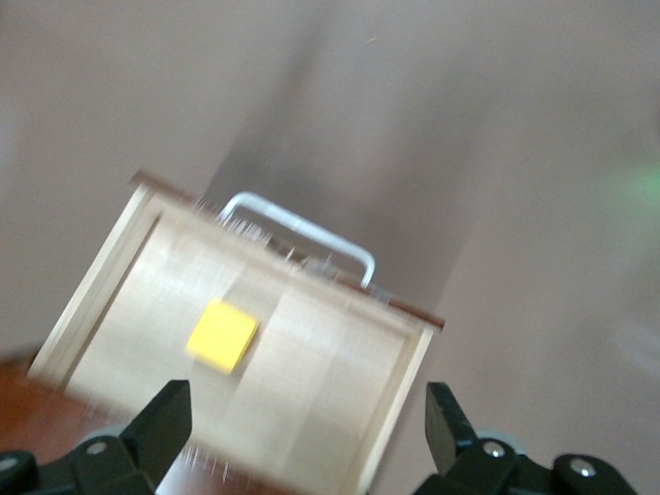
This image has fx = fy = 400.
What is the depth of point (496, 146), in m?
0.57
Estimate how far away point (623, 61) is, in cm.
58.7
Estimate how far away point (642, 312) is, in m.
0.57
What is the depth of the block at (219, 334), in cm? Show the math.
True size: about 5.3 cm
Edge pixels: (197, 323), (246, 349)
Size in the image = sqrt((246 - 197)^2 + (349 - 323)^2) = 55 px
Depth = focal length * true size / size in the image = 400 * 5.3 / 55 = 38.5 cm
